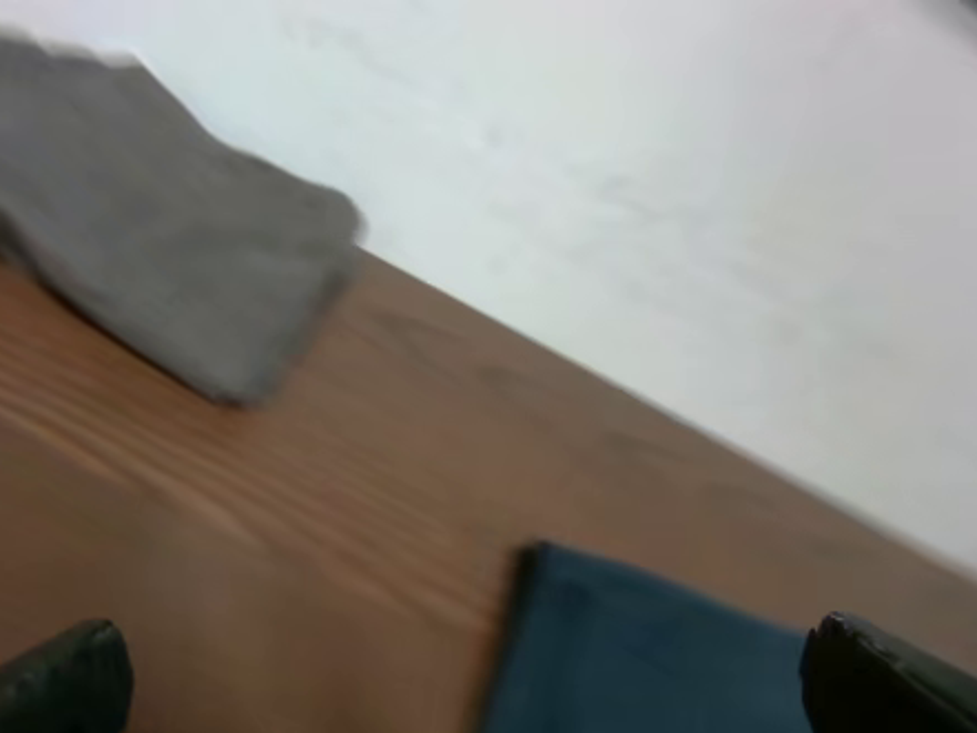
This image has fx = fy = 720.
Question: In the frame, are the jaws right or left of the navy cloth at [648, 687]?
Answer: Left

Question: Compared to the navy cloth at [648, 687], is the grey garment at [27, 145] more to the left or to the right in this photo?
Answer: Left

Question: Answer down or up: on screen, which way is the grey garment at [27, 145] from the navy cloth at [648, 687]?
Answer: Up

